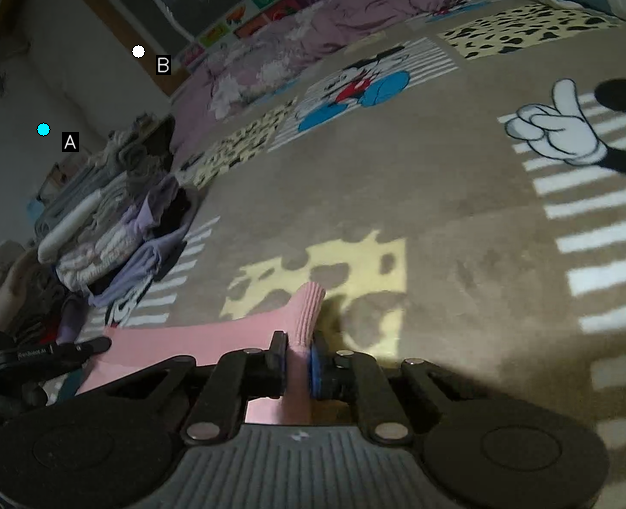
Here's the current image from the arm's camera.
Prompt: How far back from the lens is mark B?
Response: approx. 135.7 cm

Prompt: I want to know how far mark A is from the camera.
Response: approx. 143.6 cm

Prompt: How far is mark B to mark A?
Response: approx. 86.0 cm

